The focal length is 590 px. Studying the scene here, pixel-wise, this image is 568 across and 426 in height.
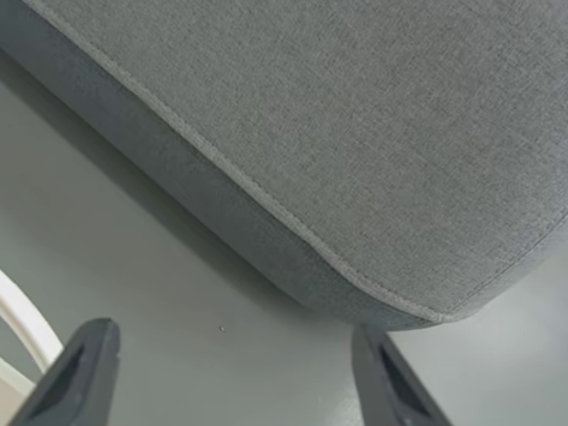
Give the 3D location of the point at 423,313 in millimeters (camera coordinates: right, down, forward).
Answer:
(93, 67, 390)

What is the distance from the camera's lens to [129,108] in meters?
0.414

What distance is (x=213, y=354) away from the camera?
431 millimetres

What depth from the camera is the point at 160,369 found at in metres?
0.398

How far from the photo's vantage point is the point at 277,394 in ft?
1.437

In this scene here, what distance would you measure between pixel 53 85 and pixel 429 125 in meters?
0.286

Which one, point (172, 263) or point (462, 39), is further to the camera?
point (172, 263)

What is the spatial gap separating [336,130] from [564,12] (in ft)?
0.407

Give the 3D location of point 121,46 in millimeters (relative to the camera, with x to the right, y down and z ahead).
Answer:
(-106, -108, 394)

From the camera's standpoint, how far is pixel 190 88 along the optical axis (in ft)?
1.258

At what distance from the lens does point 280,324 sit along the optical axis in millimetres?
485

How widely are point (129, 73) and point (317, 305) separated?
20.8cm

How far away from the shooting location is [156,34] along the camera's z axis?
1.248 feet

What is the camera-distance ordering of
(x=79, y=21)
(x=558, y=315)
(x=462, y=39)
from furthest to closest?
1. (x=558, y=315)
2. (x=79, y=21)
3. (x=462, y=39)

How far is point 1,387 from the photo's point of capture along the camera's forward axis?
201mm

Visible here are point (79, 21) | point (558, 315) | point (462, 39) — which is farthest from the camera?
point (558, 315)

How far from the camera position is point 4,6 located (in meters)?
0.429

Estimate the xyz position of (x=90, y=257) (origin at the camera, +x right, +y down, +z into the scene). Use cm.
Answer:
(-14.6, 3.3, 43.2)

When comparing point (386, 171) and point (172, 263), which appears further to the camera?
point (172, 263)

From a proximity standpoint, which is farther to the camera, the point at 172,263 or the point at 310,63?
the point at 172,263

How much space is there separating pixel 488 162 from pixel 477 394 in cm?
30.7

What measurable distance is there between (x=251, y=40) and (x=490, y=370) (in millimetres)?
416

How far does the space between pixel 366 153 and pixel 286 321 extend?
0.193m
